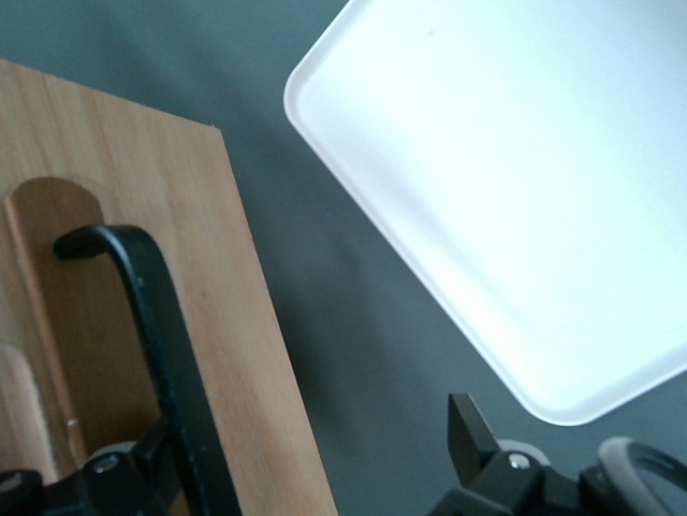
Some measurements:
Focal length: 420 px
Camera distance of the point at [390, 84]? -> Roughly 0.354 m from the viewpoint.
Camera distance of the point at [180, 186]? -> Roughly 0.200 m from the viewpoint.
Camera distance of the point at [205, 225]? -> Roughly 0.205 m from the viewpoint.
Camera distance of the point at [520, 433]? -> Roughly 0.342 m from the viewpoint.
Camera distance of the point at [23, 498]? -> Roughly 0.089 m from the viewpoint.
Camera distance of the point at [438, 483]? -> Roughly 0.376 m from the viewpoint.
